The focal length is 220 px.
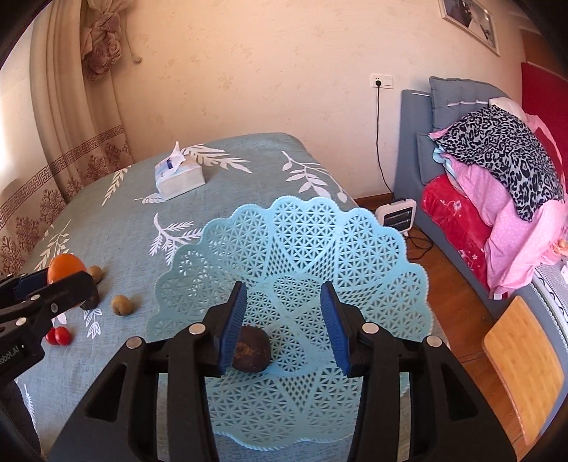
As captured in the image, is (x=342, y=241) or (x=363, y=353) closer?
(x=363, y=353)

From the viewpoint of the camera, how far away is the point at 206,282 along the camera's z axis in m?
0.200

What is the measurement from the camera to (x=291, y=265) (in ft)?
0.734

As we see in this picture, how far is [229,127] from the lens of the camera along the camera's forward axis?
104.9 cm

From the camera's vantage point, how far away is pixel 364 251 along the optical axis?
19.1cm

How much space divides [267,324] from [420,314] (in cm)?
12.6

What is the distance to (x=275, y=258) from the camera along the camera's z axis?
0.229 m

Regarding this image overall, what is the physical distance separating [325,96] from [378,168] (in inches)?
24.99

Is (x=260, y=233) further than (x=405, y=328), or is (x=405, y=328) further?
(x=260, y=233)

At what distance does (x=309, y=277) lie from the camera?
21.3cm

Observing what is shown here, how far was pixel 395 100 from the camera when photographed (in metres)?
1.080

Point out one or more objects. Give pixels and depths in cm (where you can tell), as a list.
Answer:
- wooden board (522,366)
- basket (373,256): 18.2 cm
- heater (396,211): 115.4 cm
- tan fruit (123,305): 18.7 cm
- brown fruit (250,350): 14.2 cm

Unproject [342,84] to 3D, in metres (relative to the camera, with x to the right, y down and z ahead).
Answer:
(0.348, -0.844, 0.997)

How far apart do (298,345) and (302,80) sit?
1214mm

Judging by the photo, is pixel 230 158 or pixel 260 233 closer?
pixel 260 233

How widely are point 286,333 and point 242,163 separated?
0.386 meters

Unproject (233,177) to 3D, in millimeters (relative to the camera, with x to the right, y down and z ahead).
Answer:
(-94, -107, 408)

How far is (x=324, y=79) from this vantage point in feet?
3.184
